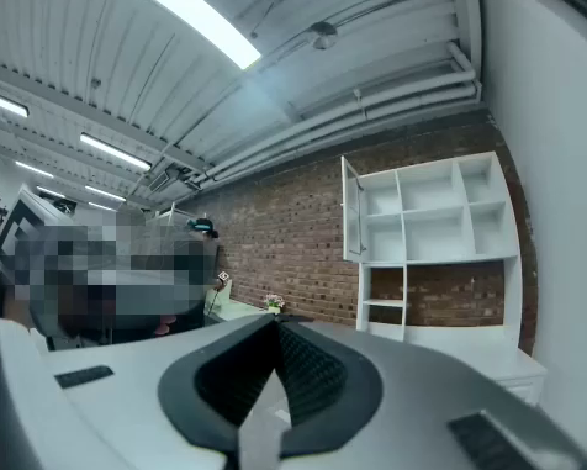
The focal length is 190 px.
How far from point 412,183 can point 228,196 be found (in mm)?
2487

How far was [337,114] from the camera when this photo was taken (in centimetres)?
145.2

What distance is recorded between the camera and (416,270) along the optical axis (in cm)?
130.8

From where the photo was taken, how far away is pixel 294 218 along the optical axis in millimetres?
2025

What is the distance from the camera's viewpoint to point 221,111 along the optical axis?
184.9 cm

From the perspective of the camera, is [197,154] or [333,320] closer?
[333,320]

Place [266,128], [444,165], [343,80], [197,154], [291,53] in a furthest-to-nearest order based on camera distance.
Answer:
[197,154] > [266,128] > [343,80] > [291,53] > [444,165]

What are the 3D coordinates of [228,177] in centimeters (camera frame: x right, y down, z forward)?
(-97.3, -87.3, 261.5)

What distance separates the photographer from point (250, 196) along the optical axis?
2504 millimetres

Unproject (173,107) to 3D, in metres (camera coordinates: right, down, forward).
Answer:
(-1.452, -1.545, 1.700)

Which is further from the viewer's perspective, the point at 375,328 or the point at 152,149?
the point at 152,149

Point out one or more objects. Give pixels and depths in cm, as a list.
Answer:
- hutch (442, 236): 118.4 cm

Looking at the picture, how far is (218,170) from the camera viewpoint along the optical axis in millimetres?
2568

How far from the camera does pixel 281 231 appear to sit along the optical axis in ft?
6.840

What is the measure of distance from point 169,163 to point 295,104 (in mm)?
2616

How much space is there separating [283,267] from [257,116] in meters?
1.793

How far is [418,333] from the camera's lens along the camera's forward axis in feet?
3.858

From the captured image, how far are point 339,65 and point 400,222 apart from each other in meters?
1.489
